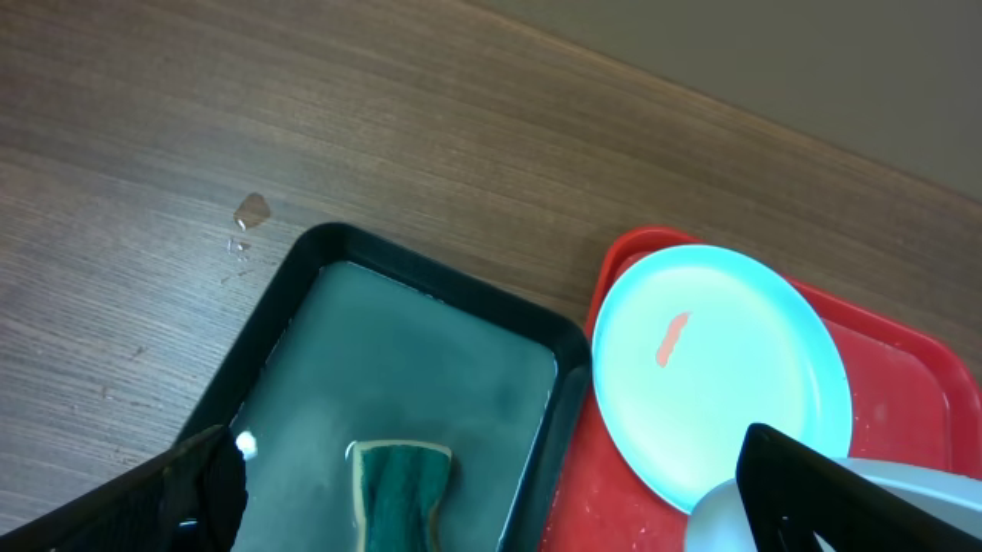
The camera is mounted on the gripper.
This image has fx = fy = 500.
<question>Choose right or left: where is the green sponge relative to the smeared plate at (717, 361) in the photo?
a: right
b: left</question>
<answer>b</answer>
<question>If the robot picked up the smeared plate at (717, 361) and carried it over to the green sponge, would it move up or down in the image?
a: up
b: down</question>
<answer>b</answer>
